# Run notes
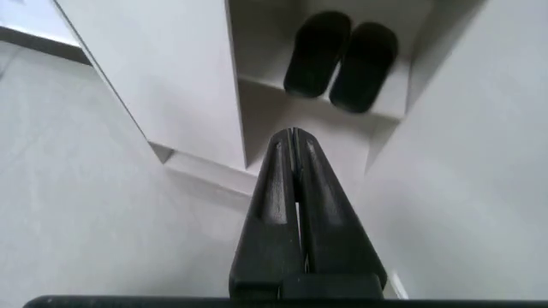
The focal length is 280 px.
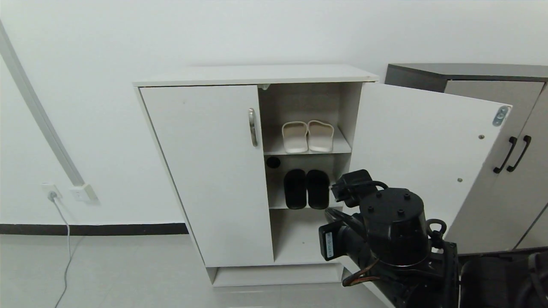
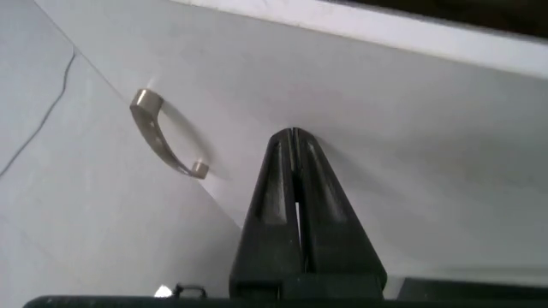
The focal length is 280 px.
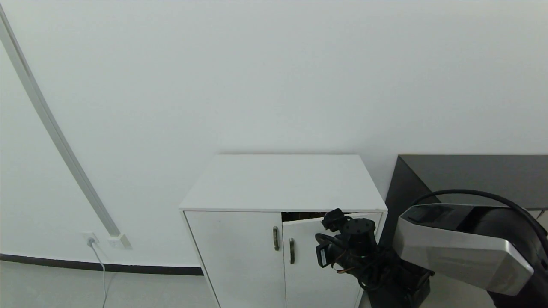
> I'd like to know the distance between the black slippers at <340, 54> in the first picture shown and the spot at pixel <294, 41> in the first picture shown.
8.3 cm.
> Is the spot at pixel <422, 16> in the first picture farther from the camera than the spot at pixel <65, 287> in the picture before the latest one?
No.
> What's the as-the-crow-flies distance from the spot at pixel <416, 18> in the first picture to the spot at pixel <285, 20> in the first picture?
21.1 cm.
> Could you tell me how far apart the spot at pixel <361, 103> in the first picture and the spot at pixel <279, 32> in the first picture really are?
20.1 cm.
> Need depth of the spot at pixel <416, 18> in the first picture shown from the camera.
43.0 cm.
